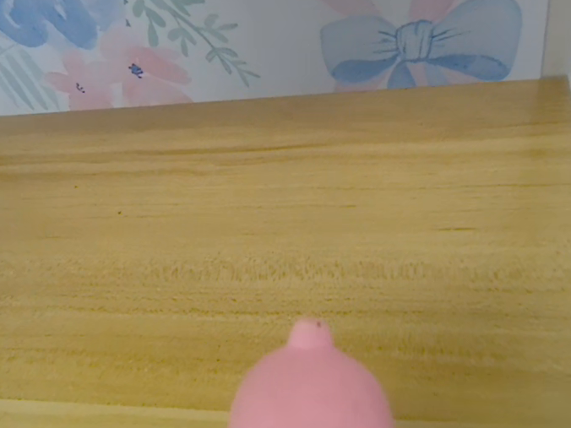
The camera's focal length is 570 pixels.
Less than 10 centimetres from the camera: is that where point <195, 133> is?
no
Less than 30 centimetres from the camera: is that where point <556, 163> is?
yes
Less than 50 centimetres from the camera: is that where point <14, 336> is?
yes
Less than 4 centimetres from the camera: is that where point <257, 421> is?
no
